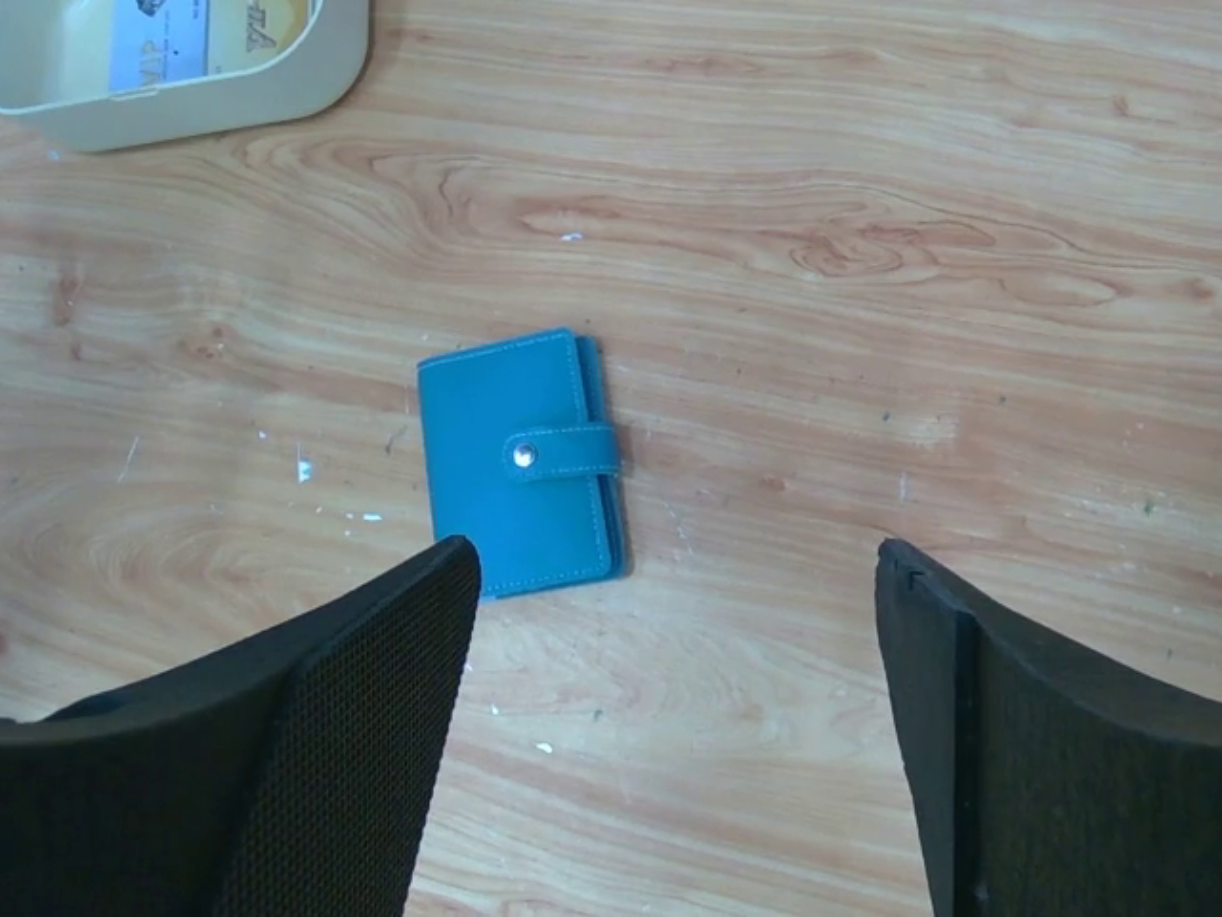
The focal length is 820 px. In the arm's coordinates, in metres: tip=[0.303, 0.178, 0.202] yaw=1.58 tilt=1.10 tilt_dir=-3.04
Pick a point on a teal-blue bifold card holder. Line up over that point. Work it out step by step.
Teal-blue bifold card holder: at (522, 453)
Going straight down, the gripper lands at: (772, 605)
Gap right in the picture ≈ -0.097 m
Gap up in the picture ≈ 0.059 m
Picture right, in the arm's axes = (cos(yaw), sin(yaw)) = (cos(1.58), sin(1.58)) = (-0.009, 1.000)
Picture up, in the arm's axes = (-sin(yaw), cos(yaw)) = (-1.000, -0.009)
Move = gap right · picture right + gap up · picture up = -0.097 · (-0.009, 1.000) + 0.059 · (-1.000, -0.009) = (-0.058, -0.098) m
Target = tip + move = (0.303, 0.178) + (-0.058, -0.098) = (0.245, 0.080) m
Distance to move = √((-0.058)² + (-0.098)²) = 0.114 m
Already lined up (within 0.02 m)? 0.114 ≥ 0.02, so no
